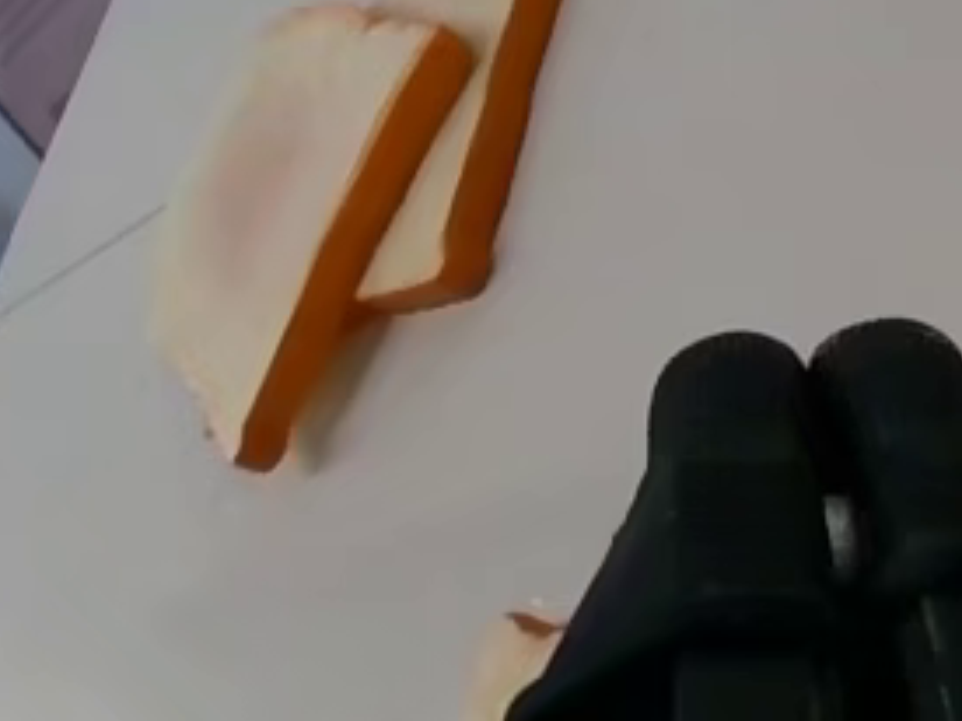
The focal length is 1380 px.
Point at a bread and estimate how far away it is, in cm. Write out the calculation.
Position in the image: (299, 183)
Endpoints: (196, 394), (380, 16)
Span in the image = sqrt((380 - 196)**2 + (394 - 16)**2) = 420 px
Physical span ~ 10.4 cm
Depth = focal length * physical span / span in the image = 1380 * 10.4 / 420 = 34.2 cm
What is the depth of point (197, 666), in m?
0.329
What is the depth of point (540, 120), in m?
0.311
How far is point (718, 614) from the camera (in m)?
0.065
